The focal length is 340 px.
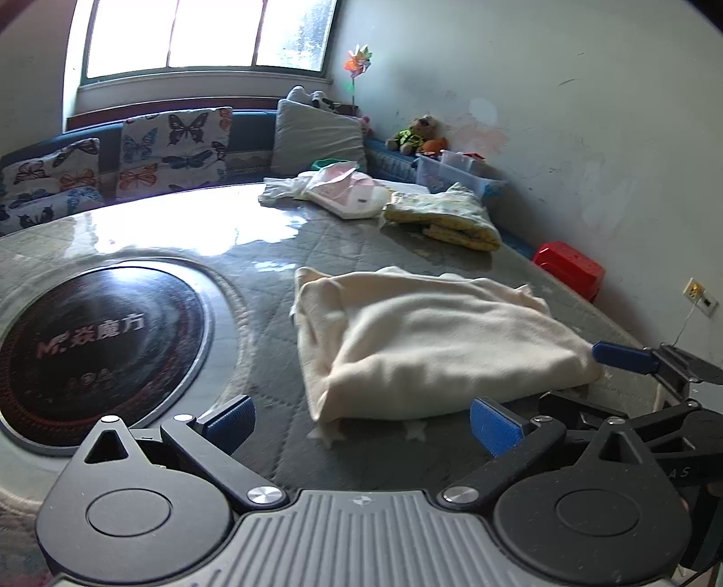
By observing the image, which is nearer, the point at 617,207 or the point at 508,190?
the point at 617,207

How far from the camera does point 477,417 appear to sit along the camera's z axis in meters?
0.132

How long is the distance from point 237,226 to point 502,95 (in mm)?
1689

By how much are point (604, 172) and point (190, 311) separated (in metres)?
1.639

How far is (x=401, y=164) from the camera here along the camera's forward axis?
71.82 inches

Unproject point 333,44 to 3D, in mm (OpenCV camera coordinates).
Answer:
(-263, -2387, 2227)

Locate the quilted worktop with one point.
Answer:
(280,280)

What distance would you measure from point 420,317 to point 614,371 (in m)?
0.256

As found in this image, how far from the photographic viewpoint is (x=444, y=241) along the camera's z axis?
0.497 metres

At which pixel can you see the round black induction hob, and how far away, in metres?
[100,334], 0.223 metres

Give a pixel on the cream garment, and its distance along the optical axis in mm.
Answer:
(434,343), 265 mm

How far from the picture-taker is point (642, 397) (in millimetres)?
284

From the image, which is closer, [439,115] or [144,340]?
[144,340]

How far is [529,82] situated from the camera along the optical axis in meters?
1.238

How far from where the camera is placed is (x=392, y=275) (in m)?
0.317

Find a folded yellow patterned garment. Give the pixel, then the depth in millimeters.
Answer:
[445, 217], 480 millimeters

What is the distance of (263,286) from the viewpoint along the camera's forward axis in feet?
1.043

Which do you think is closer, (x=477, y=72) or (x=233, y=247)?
(x=233, y=247)

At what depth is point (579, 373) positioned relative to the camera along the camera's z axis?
0.835ft

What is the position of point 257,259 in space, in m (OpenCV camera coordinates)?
(-0.118, -0.063, 0.358)

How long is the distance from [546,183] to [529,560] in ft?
5.732
